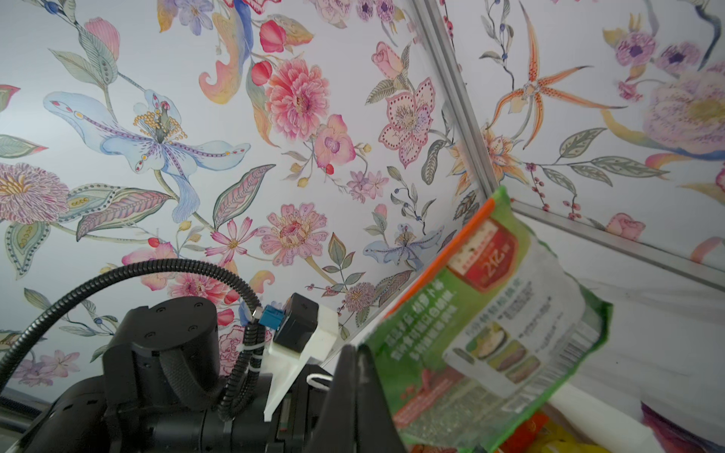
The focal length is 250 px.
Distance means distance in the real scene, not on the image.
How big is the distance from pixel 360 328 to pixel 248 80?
2.050 ft

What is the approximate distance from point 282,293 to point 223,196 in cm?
24.9

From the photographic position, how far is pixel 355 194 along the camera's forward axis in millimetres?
582

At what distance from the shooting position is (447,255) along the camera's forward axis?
91 mm

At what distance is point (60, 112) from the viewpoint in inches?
14.58

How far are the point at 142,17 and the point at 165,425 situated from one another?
485mm

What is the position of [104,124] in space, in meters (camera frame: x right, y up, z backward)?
(-0.386, 0.130, -0.392)

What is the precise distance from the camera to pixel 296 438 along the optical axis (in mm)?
197

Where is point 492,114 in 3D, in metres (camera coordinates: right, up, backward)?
(0.301, 0.202, -0.545)

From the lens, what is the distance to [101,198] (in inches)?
16.57

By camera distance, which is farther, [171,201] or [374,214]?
[374,214]

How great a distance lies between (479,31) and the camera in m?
0.449

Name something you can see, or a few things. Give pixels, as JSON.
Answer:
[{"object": "green pouch", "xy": [490, 313]}]

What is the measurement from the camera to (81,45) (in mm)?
356

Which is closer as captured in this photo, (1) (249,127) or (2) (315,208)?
(1) (249,127)

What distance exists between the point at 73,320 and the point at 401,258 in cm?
68.8

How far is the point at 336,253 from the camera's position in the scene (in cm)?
61.6

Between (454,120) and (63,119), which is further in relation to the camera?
(454,120)
